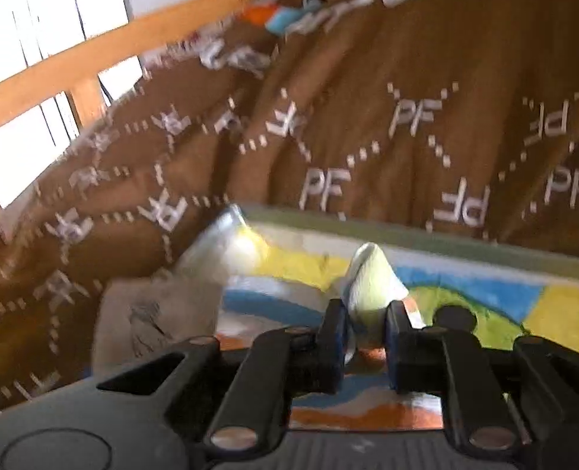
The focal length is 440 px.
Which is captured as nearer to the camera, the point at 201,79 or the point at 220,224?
the point at 220,224

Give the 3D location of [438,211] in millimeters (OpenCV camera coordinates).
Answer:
(92, -14, 261)

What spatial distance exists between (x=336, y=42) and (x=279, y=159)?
0.406 ft

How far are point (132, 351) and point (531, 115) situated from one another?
28.2 centimetres

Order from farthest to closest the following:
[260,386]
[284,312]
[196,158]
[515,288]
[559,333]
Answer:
1. [196,158]
2. [515,288]
3. [559,333]
4. [284,312]
5. [260,386]

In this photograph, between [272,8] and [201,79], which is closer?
[201,79]

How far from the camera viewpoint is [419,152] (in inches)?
10.83

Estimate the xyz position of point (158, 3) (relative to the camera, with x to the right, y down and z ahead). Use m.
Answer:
(-0.414, -0.663, 1.132)

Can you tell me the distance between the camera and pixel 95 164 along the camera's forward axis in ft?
1.26

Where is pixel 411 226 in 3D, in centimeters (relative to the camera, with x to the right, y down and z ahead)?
(7.6, -0.5, 26.7)

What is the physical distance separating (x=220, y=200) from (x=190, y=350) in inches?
10.63

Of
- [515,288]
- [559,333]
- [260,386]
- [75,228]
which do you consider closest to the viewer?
[260,386]

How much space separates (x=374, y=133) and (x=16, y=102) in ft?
1.37

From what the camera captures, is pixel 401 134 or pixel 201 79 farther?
pixel 201 79

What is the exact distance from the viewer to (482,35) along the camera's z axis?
285 mm

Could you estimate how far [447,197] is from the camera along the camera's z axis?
0.855ft

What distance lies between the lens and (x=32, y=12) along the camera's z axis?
5.235ft

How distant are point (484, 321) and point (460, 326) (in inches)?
0.57

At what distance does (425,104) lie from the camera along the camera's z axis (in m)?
0.29

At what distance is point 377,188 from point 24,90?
1.415 feet

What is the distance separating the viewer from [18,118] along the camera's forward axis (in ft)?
1.45

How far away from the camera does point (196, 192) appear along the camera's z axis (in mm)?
350

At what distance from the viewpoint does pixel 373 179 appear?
0.936 ft
